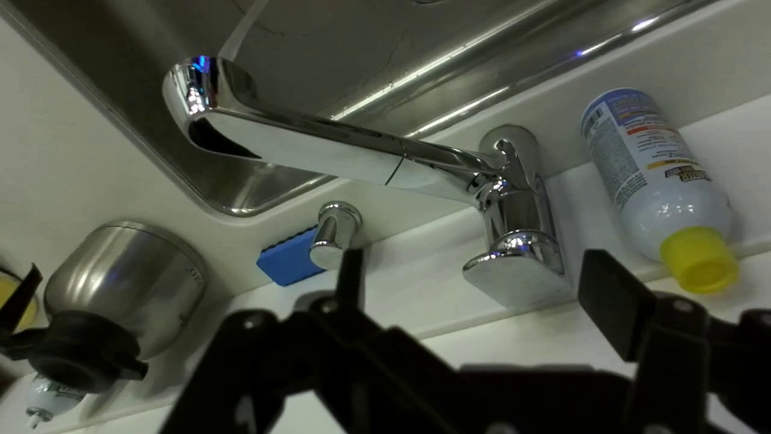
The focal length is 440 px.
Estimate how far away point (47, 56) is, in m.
0.46
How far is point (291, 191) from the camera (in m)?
0.54
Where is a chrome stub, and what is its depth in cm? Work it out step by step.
Location: (335, 235)
Endpoints: (318, 266), (347, 203)
Size in pixels = √((347 - 318)² + (266 - 203)²) = 69 px
True size ≈ 8.1 cm
Distance from the camera = focal length · true size / size in pixels = 440 · 8.1 / 69 = 51.7 cm
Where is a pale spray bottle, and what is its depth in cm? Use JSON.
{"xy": [657, 163], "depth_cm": 30.6}
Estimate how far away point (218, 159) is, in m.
0.58
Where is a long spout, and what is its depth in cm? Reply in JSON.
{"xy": [337, 141], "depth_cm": 29.2}
